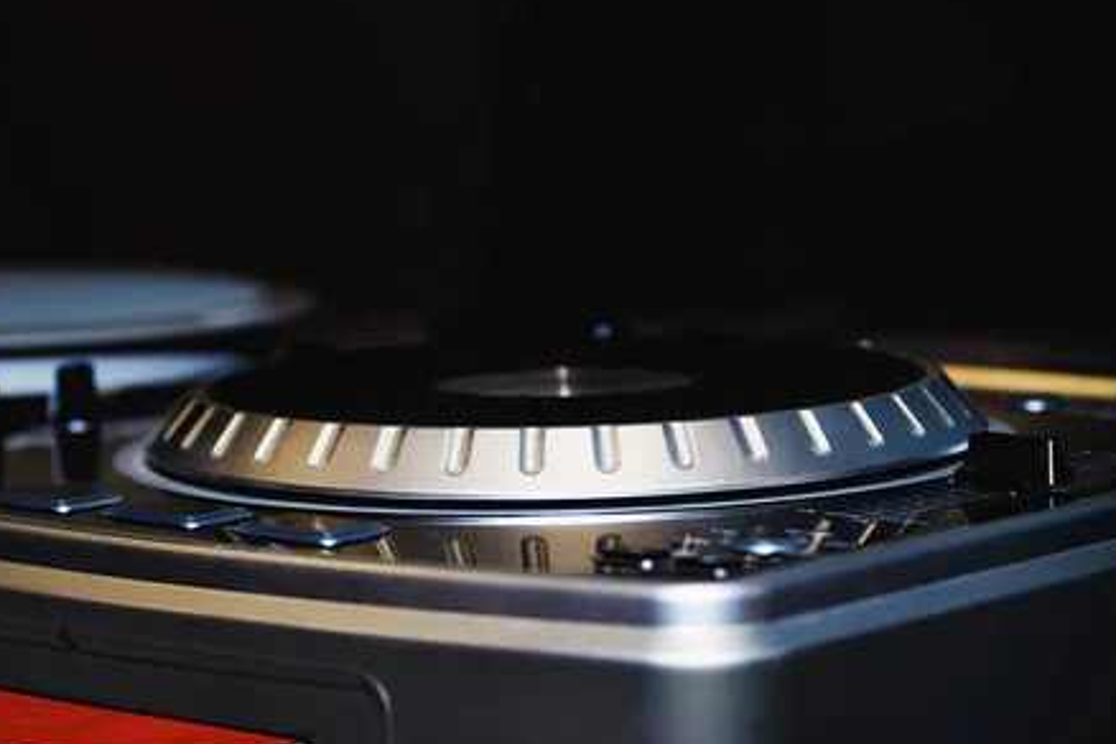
At what distance from the camera does the rectangular button @ (x=312, y=531) appear, in inches?
=> 25.3 inches.
At what distance from the camera does the cd slot @ (x=113, y=724) appear, in inches?
=> 26.8 inches.
At what distance from the camera does the row of buttons @ (x=184, y=513) appear, in inches?
=> 26.2 inches.
At what distance from the camera does point (x=1, y=352) appear, in inches?
=> 35.2 inches.
